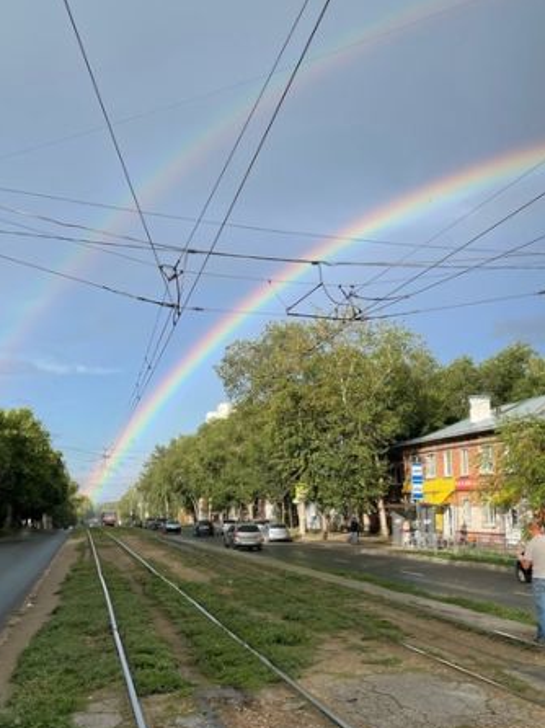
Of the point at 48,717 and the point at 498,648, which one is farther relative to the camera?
the point at 498,648

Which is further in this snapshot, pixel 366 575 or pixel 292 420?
pixel 292 420

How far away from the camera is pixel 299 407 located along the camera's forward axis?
55.5 metres

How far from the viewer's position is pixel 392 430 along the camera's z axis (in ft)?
179

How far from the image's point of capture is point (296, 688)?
28.1 ft

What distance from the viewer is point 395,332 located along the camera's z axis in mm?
57526

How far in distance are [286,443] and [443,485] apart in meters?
11.1

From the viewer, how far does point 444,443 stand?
177 ft

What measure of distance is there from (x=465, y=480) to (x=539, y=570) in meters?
40.0

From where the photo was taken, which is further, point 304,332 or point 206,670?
point 304,332

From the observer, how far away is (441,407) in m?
68.8

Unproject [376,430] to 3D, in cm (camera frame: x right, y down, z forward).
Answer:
(703, 450, 5482)

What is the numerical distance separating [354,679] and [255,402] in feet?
204

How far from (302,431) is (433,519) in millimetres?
12261

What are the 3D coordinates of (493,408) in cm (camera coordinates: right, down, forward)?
(1611, 329, 5875)

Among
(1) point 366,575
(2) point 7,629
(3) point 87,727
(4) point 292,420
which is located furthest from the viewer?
(4) point 292,420

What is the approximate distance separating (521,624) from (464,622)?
0.94 m

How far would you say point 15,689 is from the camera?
358 inches

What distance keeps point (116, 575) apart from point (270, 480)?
4490 centimetres

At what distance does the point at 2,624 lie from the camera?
14814 millimetres

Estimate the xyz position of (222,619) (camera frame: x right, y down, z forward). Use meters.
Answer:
(-0.87, 4.46, 14.04)

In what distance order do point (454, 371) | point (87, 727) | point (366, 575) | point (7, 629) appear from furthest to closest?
point (454, 371), point (366, 575), point (7, 629), point (87, 727)

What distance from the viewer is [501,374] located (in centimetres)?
7914
